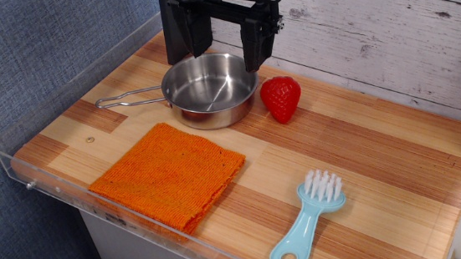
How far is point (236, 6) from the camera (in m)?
0.380
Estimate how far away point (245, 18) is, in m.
0.368
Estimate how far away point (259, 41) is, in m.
0.371
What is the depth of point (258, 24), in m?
0.361
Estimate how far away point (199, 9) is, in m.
0.392
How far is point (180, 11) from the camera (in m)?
0.390
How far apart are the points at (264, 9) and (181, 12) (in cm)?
7.0
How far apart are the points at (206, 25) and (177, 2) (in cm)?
3.8
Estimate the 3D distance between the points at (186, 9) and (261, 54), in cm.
6.7
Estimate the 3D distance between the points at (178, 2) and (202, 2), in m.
0.018
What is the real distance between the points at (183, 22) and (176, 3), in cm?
1.6
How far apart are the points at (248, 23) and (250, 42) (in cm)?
1.6
